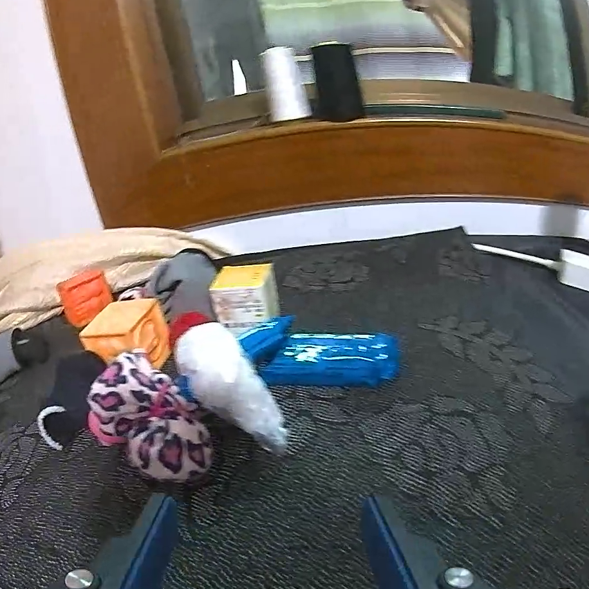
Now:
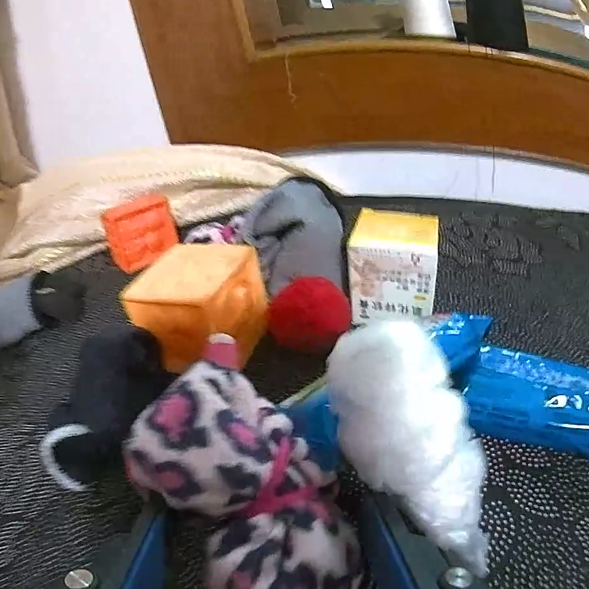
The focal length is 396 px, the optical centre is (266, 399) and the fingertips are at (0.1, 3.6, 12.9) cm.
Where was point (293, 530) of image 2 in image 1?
[168, 421]
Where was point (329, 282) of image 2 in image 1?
[201, 315]
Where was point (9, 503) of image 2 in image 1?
[10, 471]
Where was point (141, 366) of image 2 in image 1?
[93, 369]
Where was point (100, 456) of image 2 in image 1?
[74, 427]
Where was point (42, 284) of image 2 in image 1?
[19, 337]
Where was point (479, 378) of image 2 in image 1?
[285, 351]
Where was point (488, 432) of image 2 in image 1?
[295, 381]
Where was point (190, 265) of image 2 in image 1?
[118, 312]
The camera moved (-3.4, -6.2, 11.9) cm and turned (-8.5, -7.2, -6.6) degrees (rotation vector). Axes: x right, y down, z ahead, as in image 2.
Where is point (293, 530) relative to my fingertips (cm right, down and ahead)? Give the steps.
In image 1: (168, 421)
Lens distortion: small
With the camera's turn undone = (168, 421) rotated by (8.5, 7.2, 6.6) degrees = (221, 354)
Parallax in y = 354 − 530 = -176 px
Pixels from centre = 354 − 399 = -45 px
Depth = (focal length × move down − pixels from centre × move ahead) ÷ parallax = (396 × (-6.2) − (-45) × 11.9) ÷ (-176) = (-2455.2 − (-535.5)) ÷ (-176) = -1919.7 ÷ (-176) = 10.9 cm
Right of the camera ≈ 0.8 cm
Down from the camera ≈ 3.8 cm
Offset = (right, down, depth) − fingertips = (0.8, 3.8, 10.9) − (0.1, 3.6, 12.9) = (0.7, 0.2, -2.0) cm
Is that point where the fingertips would close? yes
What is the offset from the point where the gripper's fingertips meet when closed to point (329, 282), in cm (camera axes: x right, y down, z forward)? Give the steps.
In image 1: (201, 315)
Lens distortion: small
With the camera's turn undone = (201, 315) rotated by (8.5, 7.2, 6.6) degrees = (263, 248)
Parallax in x = 263 − 329 = -66 px
Pixels from centre = 263 − 266 = -3 px
Depth = (focal length × move right − pixels from centre × move ahead) ÷ parallax = (396 × (-3.4) − (-3) × 11.9) ÷ (-66) = (-1346.4 − (-35.7)) ÷ (-66) = -1310.7 ÷ (-66) = 19.9 cm
Right of the camera ≈ 3.2 cm
Down from the camera ≈ -6.0 cm
Offset = (right, down, depth) − fingertips = (3.2, -6.0, 19.9) − (0.1, 3.6, 12.9) = (3.1, -9.6, 7.0) cm
Is that point where the fingertips would close? no
